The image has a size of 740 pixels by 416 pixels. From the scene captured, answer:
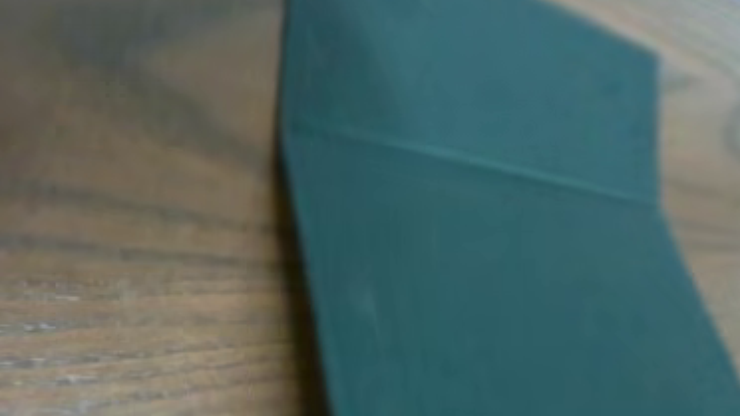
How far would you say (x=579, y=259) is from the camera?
26.5 cm

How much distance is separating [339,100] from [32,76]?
0.272 ft

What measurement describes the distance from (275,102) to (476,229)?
8.6cm

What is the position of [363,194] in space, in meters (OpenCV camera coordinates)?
(-0.002, -0.004, 0.210)

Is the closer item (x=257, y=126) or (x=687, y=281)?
(x=257, y=126)

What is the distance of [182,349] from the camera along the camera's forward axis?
0.173 m

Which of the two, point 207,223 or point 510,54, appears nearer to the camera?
point 207,223

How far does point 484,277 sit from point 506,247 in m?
0.017

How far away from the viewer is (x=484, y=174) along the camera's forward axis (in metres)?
0.240

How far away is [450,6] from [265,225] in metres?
0.110

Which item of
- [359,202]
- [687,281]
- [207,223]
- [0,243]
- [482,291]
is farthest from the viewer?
[687,281]

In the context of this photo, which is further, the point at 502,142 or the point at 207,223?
the point at 502,142

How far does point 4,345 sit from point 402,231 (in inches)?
4.53

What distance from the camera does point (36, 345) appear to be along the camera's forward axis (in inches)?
6.14

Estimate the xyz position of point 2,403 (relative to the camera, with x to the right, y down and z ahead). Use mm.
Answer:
(-81, 44, 151)

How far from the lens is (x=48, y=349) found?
15.7cm

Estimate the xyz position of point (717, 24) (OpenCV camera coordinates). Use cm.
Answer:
(20.0, -10.6, 35.7)

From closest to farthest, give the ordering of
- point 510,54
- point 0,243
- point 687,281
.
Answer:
point 0,243 → point 510,54 → point 687,281

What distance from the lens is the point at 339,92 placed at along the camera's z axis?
0.209 metres

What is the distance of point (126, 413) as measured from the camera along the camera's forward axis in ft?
0.539

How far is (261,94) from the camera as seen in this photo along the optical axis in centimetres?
19.4

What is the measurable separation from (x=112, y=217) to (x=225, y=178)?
31 mm

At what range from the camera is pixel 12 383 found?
6.00 inches
